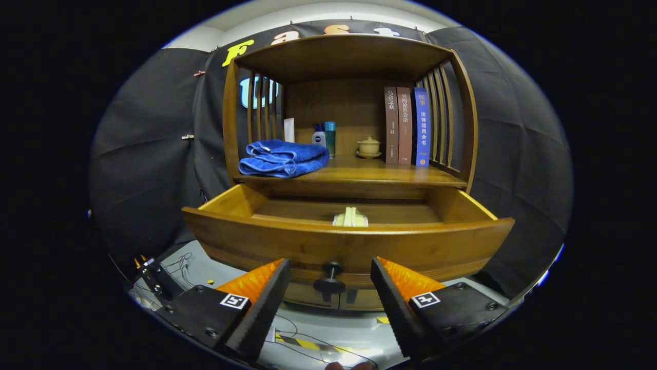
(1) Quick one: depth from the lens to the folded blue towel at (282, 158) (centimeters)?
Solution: approx. 35 cm
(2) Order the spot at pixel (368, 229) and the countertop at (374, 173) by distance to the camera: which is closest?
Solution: the spot at pixel (368, 229)
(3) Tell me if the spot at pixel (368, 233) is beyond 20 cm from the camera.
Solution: no
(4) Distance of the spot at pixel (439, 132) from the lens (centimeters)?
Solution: approx. 38 cm
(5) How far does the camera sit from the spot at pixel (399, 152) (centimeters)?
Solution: approx. 45 cm
